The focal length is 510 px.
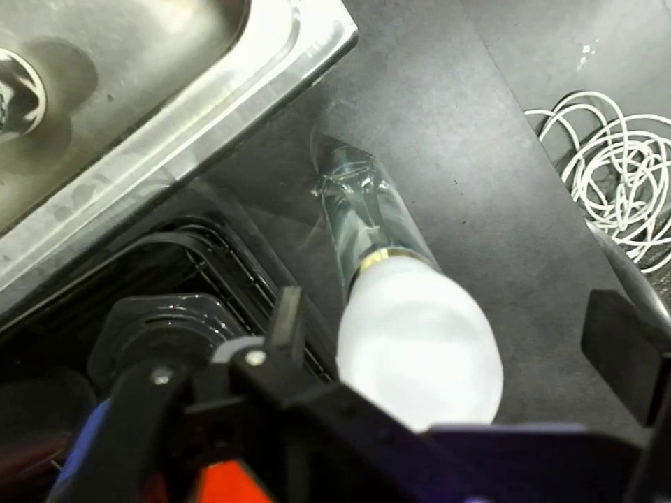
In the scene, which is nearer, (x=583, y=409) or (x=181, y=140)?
(x=181, y=140)

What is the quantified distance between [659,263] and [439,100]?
1384 mm

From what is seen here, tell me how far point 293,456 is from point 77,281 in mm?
268

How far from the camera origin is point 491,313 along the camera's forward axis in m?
0.404

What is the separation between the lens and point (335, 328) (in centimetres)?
39.4

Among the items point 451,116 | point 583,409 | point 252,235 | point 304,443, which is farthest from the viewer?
point 583,409

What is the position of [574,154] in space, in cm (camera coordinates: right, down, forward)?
(60.1, -24.4, 127.2)

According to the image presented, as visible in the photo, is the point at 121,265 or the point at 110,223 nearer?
the point at 121,265

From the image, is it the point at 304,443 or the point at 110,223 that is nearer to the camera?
the point at 304,443

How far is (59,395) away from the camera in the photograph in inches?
12.32

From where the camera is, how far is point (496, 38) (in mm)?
1160

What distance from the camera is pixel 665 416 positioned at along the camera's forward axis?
0.087 meters

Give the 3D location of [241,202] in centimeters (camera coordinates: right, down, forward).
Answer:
(-6.5, -3.4, 35.5)

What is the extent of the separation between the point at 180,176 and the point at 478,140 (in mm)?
202

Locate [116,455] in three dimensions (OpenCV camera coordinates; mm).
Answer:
(-36, 34, 85)

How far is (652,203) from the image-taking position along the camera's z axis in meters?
1.331

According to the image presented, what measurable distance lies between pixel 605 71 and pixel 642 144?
8.52 inches

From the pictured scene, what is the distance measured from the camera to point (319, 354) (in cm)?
39.0

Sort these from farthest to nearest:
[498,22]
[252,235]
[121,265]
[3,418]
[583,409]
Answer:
[498,22], [583,409], [252,235], [121,265], [3,418]

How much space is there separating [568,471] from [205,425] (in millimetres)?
71

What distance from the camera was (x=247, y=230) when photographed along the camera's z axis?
1.193 ft

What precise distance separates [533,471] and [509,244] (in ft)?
1.040

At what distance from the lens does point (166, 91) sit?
424mm
